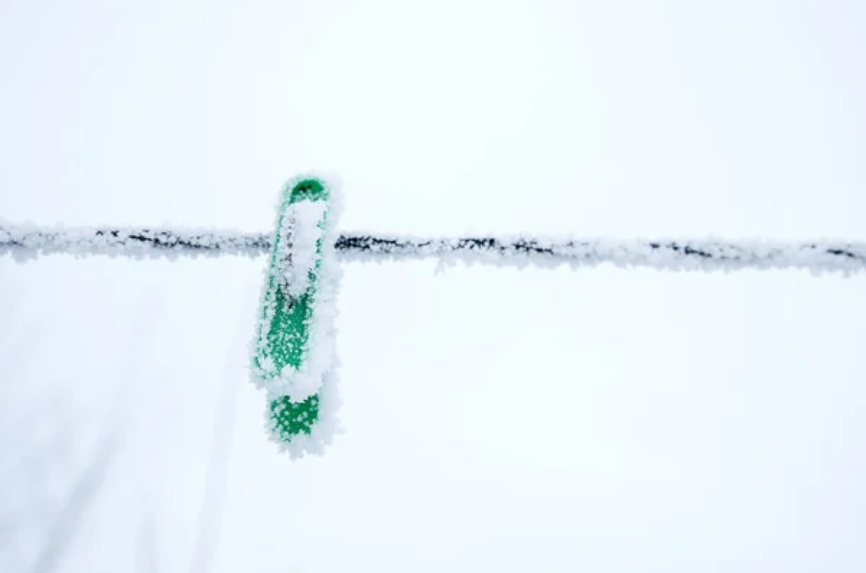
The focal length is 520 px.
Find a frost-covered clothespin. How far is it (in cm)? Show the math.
Pixel: (300, 319)
Opposite edges: (295, 455), (306, 178)
Size in the image = sqrt((306 - 295)^2 + (455 - 178)^2) = 277 px
True size ≈ 7.8 cm
Depth = focal length * true size / size in the image = 520 * 7.8 / 277 = 14.6 cm
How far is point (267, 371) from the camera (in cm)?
14.0
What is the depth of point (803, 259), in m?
0.141
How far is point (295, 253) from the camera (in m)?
0.147
